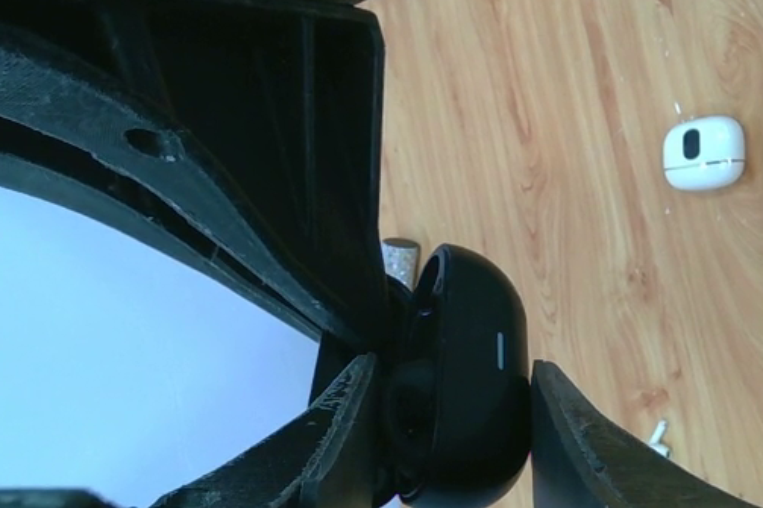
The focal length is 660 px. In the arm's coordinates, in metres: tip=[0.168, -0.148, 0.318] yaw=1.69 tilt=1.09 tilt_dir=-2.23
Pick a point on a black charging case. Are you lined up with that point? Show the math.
Black charging case: pixel (472, 335)
Going straight down, the gripper lands at: (458, 372)
Gap right in the picture ≈ 0.003 m
Gap up in the picture ≈ 0.009 m
Picture right, in the arm's axes = (cos(yaw), sin(yaw)) = (cos(1.69), sin(1.69)) = (-0.119, 0.993)
Picture up, in the arm's axes = (-sin(yaw), cos(yaw)) = (-0.993, -0.119)
Move = gap right * picture right + gap up * picture up = 0.003 * (-0.119, 0.993) + 0.009 * (-0.993, -0.119) = (-0.009, 0.002) m
Goal = tip + move = (0.168, -0.148) + (-0.009, 0.002) = (0.159, -0.146) m
Distance to move = sqrt((-0.009)^2 + 0.002^2) = 0.009 m
Lined up (within 0.02 m)? 0.009 < 0.02, so yes
